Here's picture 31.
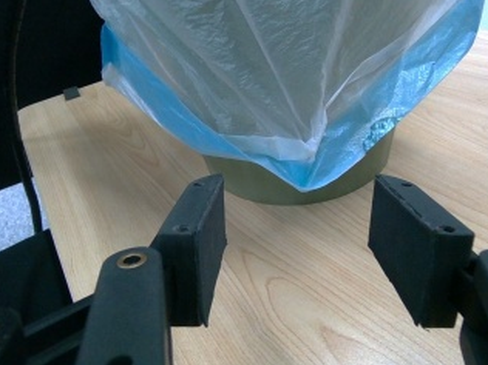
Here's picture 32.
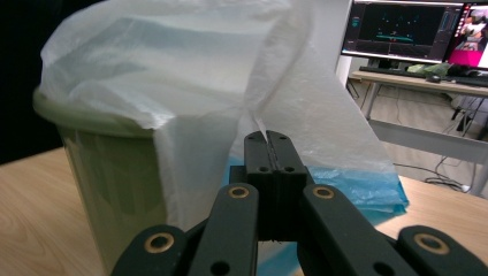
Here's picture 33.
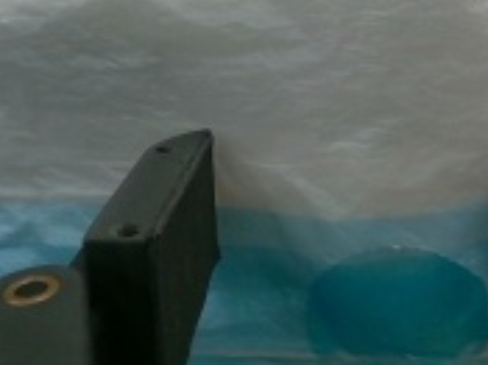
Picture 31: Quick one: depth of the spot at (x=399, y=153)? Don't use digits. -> two hundred sixty-eight millimetres
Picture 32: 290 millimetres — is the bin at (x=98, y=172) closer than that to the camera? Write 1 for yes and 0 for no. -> 1
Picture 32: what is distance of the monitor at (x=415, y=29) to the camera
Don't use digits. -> one thousand five hundred two millimetres
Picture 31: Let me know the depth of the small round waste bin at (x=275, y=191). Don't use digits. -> two hundred thirty-five millimetres
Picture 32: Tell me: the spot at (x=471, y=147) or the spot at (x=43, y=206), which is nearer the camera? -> the spot at (x=43, y=206)
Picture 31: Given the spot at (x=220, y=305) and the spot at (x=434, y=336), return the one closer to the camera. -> the spot at (x=434, y=336)
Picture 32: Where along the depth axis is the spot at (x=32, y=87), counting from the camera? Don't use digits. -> nine hundred eighty-nine millimetres
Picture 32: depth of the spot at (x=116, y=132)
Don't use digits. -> one hundred thirty-two millimetres
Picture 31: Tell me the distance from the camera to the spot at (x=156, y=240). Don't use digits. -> seventy-five millimetres
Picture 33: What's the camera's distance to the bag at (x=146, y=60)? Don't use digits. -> one hundred thirteen millimetres
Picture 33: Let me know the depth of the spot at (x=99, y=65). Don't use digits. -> one hundred fifteen millimetres
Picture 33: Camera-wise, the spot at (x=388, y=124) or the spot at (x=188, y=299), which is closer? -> the spot at (x=188, y=299)
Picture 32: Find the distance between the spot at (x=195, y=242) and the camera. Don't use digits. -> sixty-two millimetres
